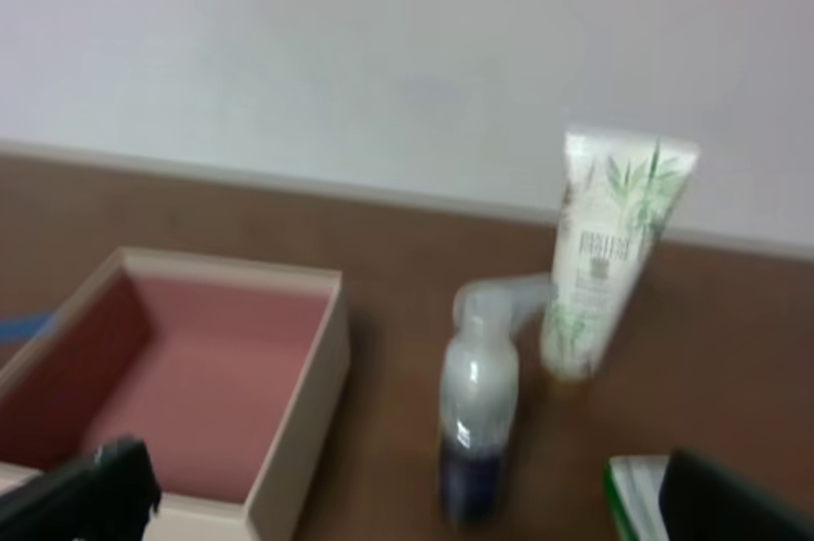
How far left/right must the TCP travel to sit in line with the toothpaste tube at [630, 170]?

Close to 13.6 centimeters right.

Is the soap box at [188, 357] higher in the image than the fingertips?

Yes.

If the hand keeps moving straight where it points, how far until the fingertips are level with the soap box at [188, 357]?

About 31.6 centimeters.

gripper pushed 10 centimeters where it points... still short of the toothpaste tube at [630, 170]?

yes

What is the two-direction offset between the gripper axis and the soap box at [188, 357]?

It's 18.4 centimeters left and 16.9 centimeters down.

